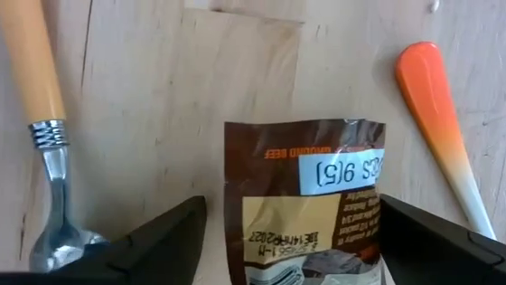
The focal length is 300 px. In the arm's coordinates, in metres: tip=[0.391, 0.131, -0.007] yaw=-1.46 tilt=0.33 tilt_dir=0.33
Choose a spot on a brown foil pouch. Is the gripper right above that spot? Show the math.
Brown foil pouch: at (307, 237)
Going straight down, the gripper lands at: (296, 210)
Error right in the image ≈ 0.001 m
Error up in the image ≈ 0.001 m
Image right, in the arm's axes = (cos(yaw), sin(yaw)) = (cos(-1.46), sin(-1.46)) = (0.111, -0.994)
Image up, in the arm's axes = (-sin(yaw), cos(yaw)) = (0.994, 0.111)
Move = error right × image right + error up × image up = 0.001 × (0.111, -0.994) + 0.001 × (0.994, 0.111) = (0.001, -0.001) m
Target = tip + move = (0.391, 0.131) + (0.001, -0.001) = (0.392, 0.130) m
Length of the move = √(0.001² + (-0.001)²) = 0.001 m
Lined up (within 0.02 m)? 0.001 < 0.02, so yes
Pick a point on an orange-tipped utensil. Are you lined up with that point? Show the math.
Orange-tipped utensil: at (439, 134)
Going straight down, the gripper lands at: (296, 210)
Error right in the image ≈ 0.049 m
Error up in the image ≈ 0.028 m
Image right, in the arm's axes = (cos(yaw), sin(yaw)) = (cos(-1.46), sin(-1.46)) = (0.111, -0.994)
Image up, in the arm's axes = (-sin(yaw), cos(yaw)) = (0.994, 0.111)
Move = error right × image right + error up × image up = 0.049 × (0.111, -0.994) + 0.028 × (0.994, 0.111) = (0.033, -0.046) m
Target = tip + move = (0.391, 0.131) + (0.033, -0.046) = (0.424, 0.085) m
Length of the move = √(0.033² + (-0.046)²) = 0.057 m
Lined up (within 0.02 m)? 0.057 ≥ 0.02, so no
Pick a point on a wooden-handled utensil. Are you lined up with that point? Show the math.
Wooden-handled utensil: at (30, 62)
Going straight down, the gripper lands at: (296, 210)
Error right in the image ≈ -0.091 m
Error up in the image ≈ 0.052 m
Image right, in the arm's axes = (cos(yaw), sin(yaw)) = (cos(-1.46), sin(-1.46)) = (0.111, -0.994)
Image up, in the arm's axes = (-sin(yaw), cos(yaw)) = (0.994, 0.111)
Move = error right × image right + error up × image up = -0.091 × (0.111, -0.994) + 0.052 × (0.994, 0.111) = (0.042, 0.096) m
Target = tip + move = (0.391, 0.131) + (0.042, 0.096) = (0.433, 0.227) m
Length of the move = √(0.042² + 0.096²) = 0.105 m
Lined up (within 0.02 m)? 0.105 ≥ 0.02, so no
